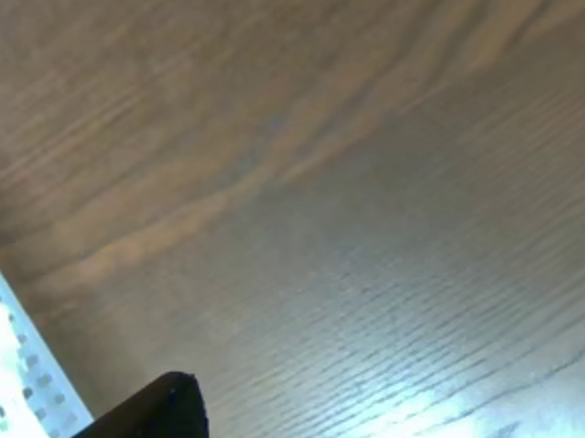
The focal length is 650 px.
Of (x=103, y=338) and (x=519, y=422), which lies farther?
(x=103, y=338)

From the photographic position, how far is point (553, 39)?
0.316 m

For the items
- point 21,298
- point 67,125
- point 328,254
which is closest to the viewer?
point 328,254

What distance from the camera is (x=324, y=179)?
35.9 centimetres

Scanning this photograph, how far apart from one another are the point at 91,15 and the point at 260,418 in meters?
0.247

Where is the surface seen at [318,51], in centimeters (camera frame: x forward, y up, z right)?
(34.7, 9.0, 1.5)

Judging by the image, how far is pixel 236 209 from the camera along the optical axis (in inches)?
14.73

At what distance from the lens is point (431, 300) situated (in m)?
0.356

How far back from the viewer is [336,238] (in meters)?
0.363

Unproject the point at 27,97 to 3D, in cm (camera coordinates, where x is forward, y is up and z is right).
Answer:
(39.2, 7.0, -14.7)

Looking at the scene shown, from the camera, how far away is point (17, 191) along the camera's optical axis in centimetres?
40.4

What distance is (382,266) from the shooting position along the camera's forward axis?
0.359 m

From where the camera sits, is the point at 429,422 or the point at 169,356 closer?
the point at 429,422

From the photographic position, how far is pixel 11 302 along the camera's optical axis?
410 millimetres

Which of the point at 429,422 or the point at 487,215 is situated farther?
the point at 429,422

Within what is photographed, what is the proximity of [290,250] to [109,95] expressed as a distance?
0.133 m

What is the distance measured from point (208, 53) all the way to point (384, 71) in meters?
0.097

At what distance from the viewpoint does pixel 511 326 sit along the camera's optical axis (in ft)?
1.141

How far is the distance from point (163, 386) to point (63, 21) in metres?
0.336

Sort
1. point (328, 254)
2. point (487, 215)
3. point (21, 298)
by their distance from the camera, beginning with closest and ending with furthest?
point (487, 215) < point (328, 254) < point (21, 298)

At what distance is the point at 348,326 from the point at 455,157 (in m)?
0.112

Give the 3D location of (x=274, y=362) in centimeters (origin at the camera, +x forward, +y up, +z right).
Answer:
(38.5, -8.2, -0.8)

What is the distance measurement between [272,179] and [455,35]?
0.414 feet
